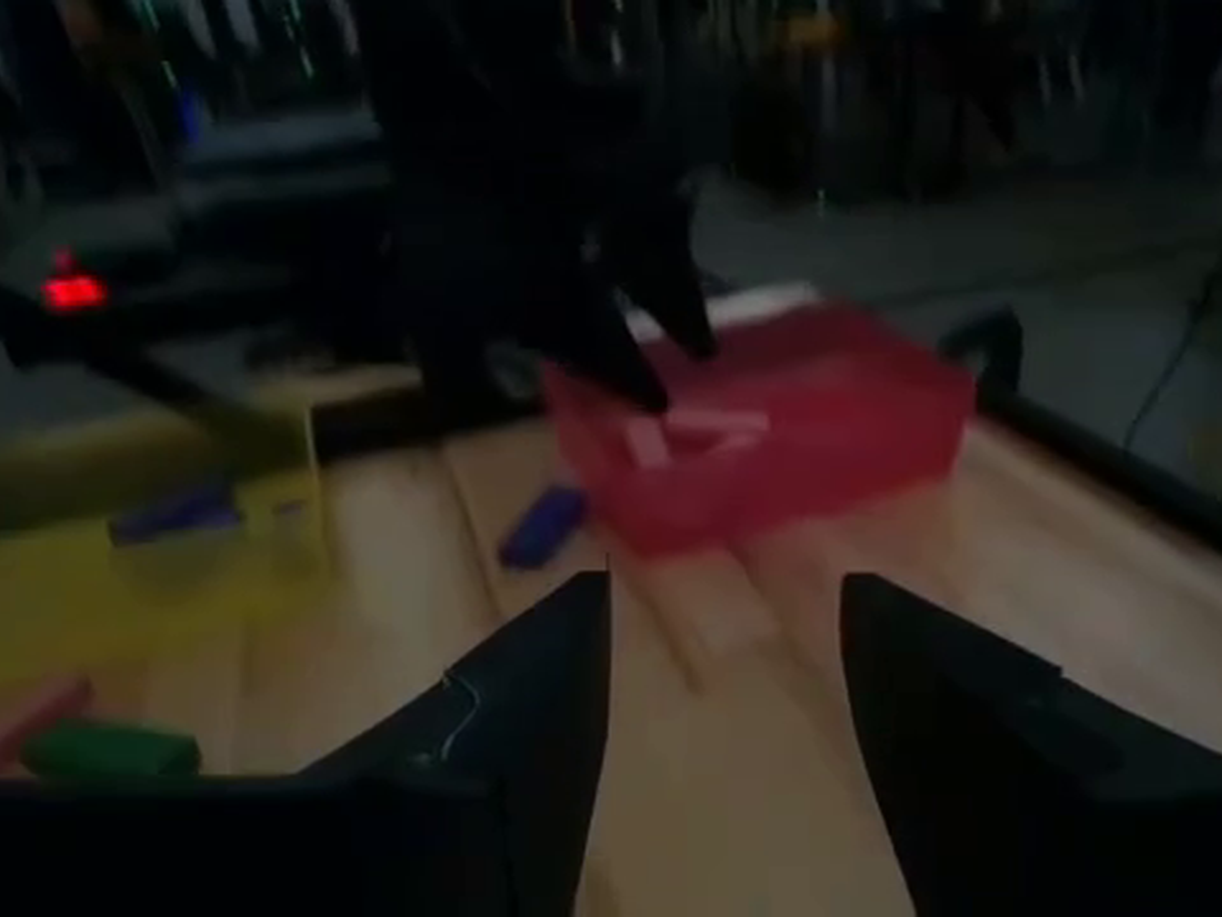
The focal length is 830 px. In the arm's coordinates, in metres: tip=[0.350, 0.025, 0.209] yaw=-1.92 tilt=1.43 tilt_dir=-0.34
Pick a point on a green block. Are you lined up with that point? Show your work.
Green block: at (82, 750)
Where the gripper would land if lowered straight down: below the image
Error right in the image ~ -0.290 m
Error up in the image ~ 0.176 m
Image right, in the arm's axes = (cos(yaw), sin(yaw)) = (cos(-1.92), sin(-1.92)) = (-0.342, -0.940)
Image up, in the arm's axes = (-sin(yaw), cos(yaw)) = (0.940, -0.342)
Move = error right * image right + error up * image up = -0.290 * (-0.342, -0.940) + 0.176 * (0.940, -0.342) = (0.265, 0.212) m
Target = tip + move = (0.350, 0.025) + (0.265, 0.212) = (0.615, 0.237) m
Distance to move = sqrt(0.265**2 + 0.212**2) = 0.339 m
Lined up (within 0.02 m)? 0.339 >= 0.02, so no
